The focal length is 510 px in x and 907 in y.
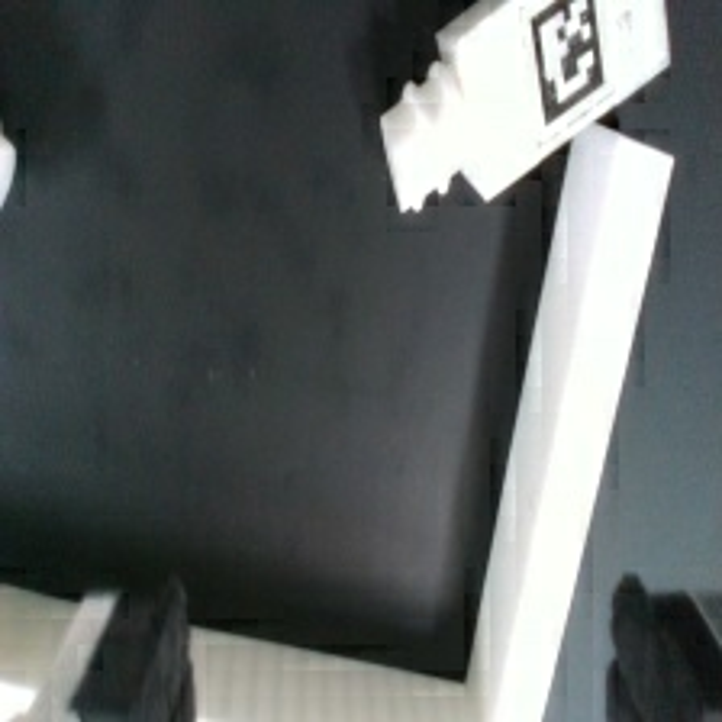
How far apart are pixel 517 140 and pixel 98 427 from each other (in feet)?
0.547

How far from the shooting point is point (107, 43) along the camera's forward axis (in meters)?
0.173

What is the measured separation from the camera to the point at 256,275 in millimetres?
195

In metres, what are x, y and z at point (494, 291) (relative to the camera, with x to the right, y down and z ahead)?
(0.052, -0.014, 0.207)

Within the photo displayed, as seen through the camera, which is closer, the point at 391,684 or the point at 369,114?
the point at 369,114

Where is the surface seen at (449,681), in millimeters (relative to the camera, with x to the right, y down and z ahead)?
(40, 88, 244)

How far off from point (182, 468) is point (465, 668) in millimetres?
140

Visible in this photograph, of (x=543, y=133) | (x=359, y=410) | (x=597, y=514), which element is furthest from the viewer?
(x=597, y=514)

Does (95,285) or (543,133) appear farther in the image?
(95,285)

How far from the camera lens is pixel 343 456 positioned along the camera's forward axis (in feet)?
0.702

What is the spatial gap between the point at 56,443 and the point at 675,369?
0.257 meters

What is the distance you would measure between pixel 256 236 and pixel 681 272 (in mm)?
174

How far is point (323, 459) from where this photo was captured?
21.3 centimetres

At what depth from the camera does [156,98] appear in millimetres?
178

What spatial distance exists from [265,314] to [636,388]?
159 millimetres

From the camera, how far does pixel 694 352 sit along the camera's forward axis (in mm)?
222

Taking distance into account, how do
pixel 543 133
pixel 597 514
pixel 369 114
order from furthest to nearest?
pixel 597 514, pixel 369 114, pixel 543 133

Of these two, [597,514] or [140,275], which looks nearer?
[140,275]

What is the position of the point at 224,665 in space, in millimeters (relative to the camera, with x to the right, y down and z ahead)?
(-59, 72, 211)

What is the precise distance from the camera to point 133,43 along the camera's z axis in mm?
174

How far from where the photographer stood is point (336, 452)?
21.3 cm

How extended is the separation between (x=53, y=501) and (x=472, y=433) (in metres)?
0.172

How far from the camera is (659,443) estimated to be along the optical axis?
229 millimetres
